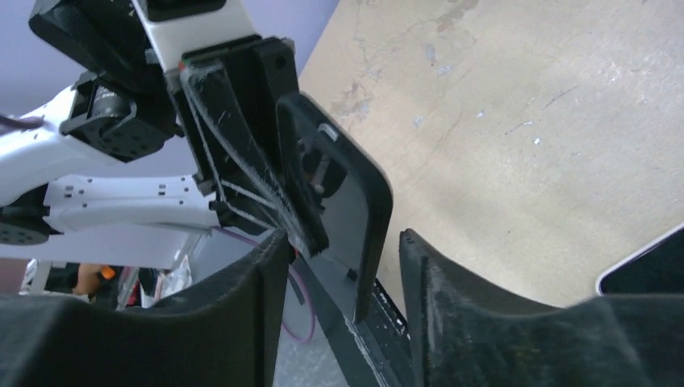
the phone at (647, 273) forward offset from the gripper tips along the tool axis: 28 mm
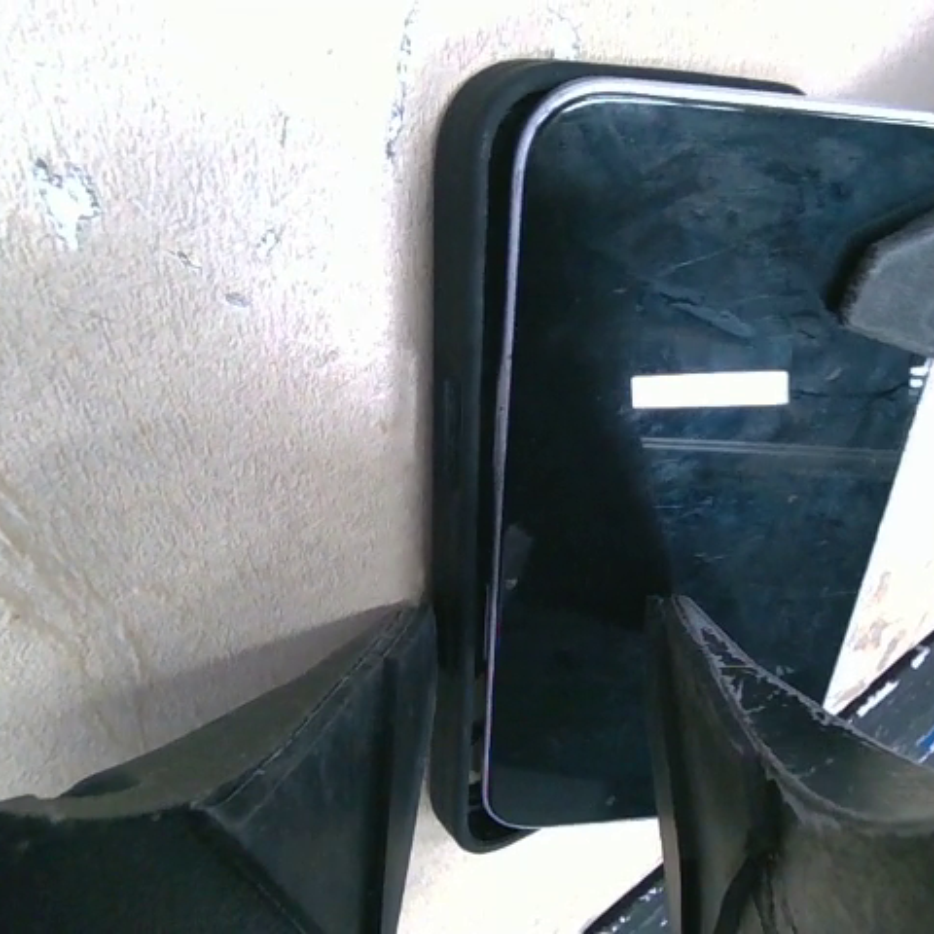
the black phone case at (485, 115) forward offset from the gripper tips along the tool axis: 27 mm
